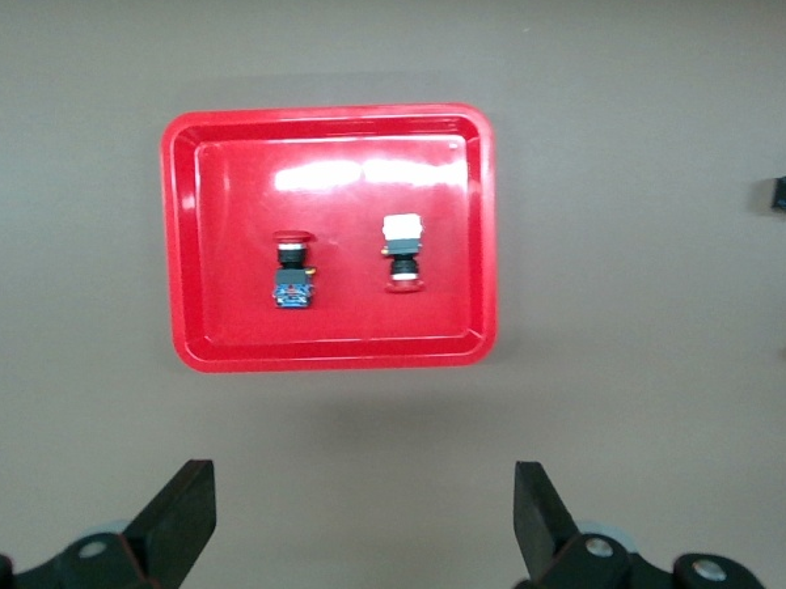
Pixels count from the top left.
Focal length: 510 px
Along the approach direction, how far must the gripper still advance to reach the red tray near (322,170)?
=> 38.4 centimeters
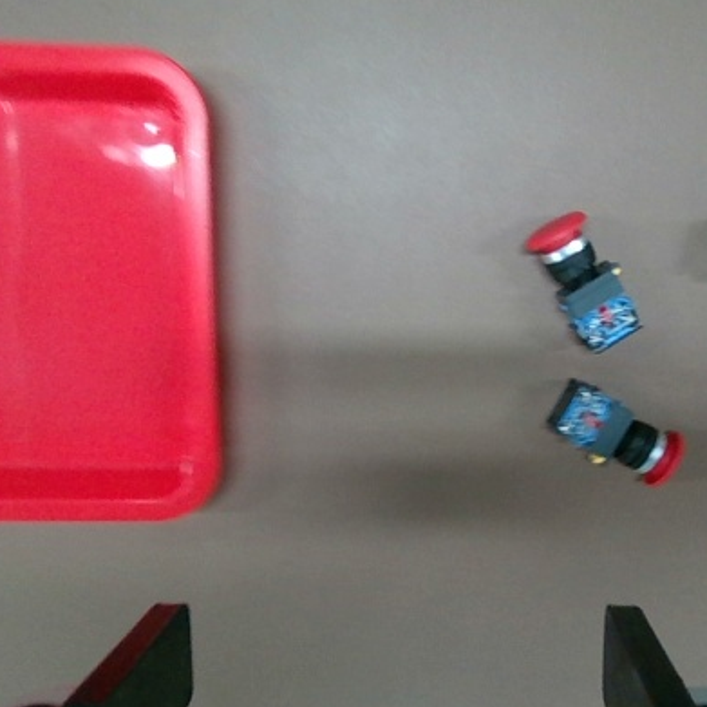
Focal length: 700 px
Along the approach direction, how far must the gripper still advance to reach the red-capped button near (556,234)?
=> 23.9 centimeters
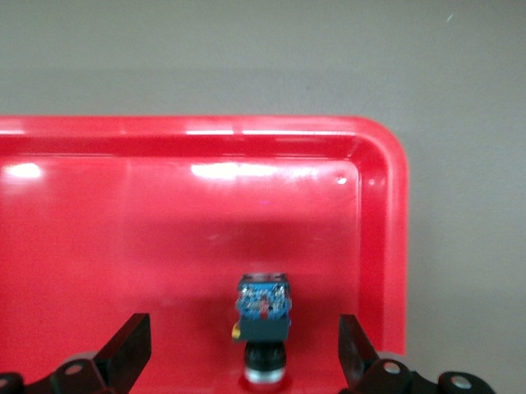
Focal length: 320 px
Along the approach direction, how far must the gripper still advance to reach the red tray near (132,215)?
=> 7.7 centimeters
